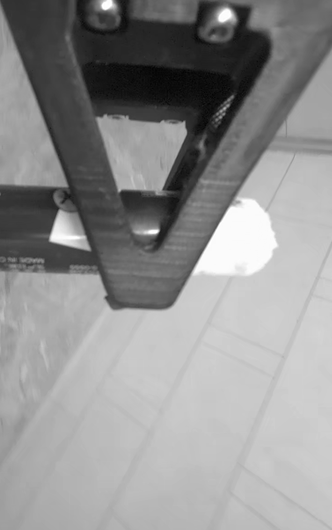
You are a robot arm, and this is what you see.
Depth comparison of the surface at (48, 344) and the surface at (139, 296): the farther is the surface at (48, 344).
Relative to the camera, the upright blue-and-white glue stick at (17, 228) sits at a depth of 7.3 centimeters.
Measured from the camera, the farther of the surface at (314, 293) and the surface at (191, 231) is the surface at (314, 293).
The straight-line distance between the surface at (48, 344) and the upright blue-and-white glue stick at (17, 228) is 53.7 centimeters.
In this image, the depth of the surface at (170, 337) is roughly 64.1 centimeters.
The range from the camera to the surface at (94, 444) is 58.9 centimeters.
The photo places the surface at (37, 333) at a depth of 52.8 centimeters.
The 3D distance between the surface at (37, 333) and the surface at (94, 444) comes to 22.9 centimeters.
